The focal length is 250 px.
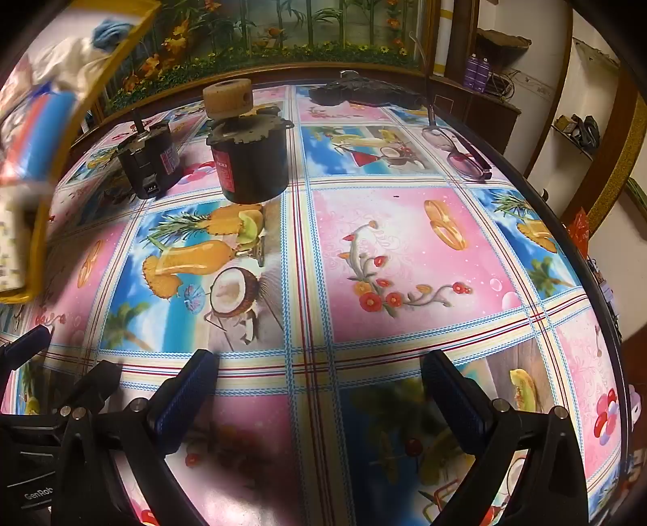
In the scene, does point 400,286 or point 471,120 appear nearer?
point 400,286

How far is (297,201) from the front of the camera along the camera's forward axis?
18.3 centimetres

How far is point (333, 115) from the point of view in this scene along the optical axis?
0.300m

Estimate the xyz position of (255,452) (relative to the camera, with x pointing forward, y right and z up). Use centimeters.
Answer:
(8.9, -2.9, -7.8)

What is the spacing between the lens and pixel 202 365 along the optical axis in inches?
3.71

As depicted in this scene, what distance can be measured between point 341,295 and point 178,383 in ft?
0.305

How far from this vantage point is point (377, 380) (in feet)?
0.357

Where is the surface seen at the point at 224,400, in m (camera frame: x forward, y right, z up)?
(0.102, -0.046, -0.058)

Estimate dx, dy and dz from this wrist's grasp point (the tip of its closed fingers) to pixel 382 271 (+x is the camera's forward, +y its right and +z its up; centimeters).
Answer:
(1.6, 3.7, 4.1)

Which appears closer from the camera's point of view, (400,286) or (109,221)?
(400,286)

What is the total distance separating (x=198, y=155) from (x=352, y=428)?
30.0 centimetres

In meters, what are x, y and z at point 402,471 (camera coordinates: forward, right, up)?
(0.082, 0.037, -0.087)

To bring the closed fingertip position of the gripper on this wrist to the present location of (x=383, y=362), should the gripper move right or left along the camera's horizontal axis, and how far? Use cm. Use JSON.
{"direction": "right", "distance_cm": 3.0}

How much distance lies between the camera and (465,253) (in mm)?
152

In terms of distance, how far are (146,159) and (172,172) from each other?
1.36 inches

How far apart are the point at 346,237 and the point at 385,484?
0.472ft

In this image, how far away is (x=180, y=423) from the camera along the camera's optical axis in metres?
0.066

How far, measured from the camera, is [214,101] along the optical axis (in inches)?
4.68

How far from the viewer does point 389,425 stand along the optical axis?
9.6 cm

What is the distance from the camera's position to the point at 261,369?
11.2 centimetres

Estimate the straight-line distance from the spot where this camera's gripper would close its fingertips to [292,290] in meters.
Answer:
0.035

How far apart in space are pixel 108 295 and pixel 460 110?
1.526 m

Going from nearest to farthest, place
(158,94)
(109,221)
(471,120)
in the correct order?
1. (109,221)
2. (158,94)
3. (471,120)

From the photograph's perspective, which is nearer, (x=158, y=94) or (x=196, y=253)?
(x=196, y=253)

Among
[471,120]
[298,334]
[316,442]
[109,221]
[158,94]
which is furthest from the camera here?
[471,120]

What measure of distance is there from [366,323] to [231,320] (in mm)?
72

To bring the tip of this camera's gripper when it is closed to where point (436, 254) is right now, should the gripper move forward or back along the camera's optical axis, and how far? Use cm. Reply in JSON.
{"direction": "forward", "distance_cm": 2.3}
